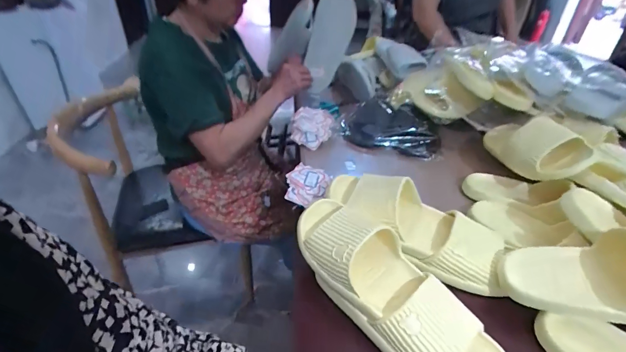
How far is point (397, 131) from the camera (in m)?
0.816
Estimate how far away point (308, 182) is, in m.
0.649
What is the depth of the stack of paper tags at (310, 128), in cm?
83.3
